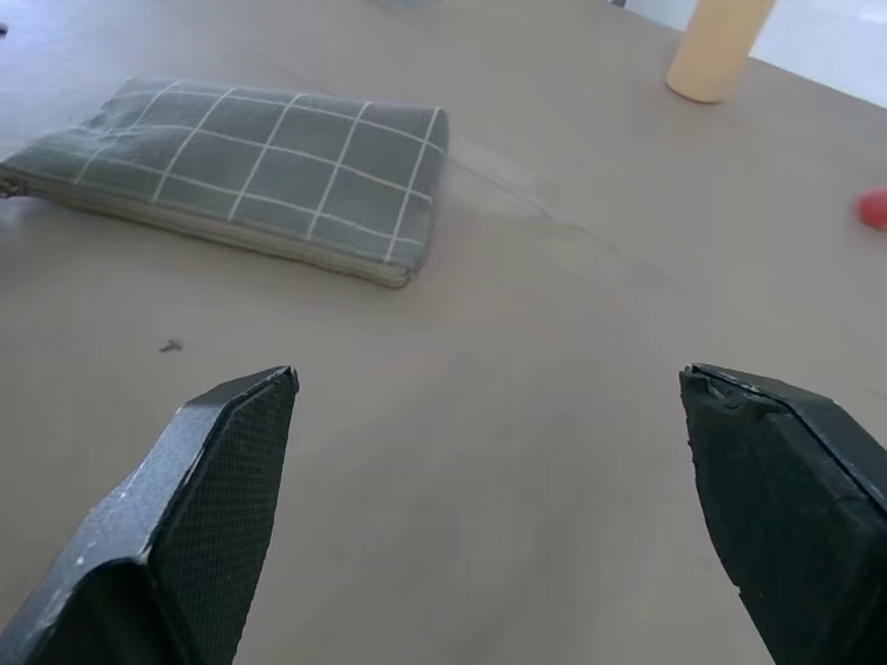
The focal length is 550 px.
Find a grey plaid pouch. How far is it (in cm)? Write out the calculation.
Position in the image: (315, 179)
Edge pixels: (57, 133), (435, 201)
Apparent size = √((435 - 57)² + (201 - 133)²) = 384 px
Physical size ≈ 21.9 cm
Depth = focal length × physical size / apparent size = 550 × 21.9 / 384 = 31.4 cm
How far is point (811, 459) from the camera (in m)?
0.065
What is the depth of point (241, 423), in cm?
7.7
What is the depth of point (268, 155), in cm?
30.0
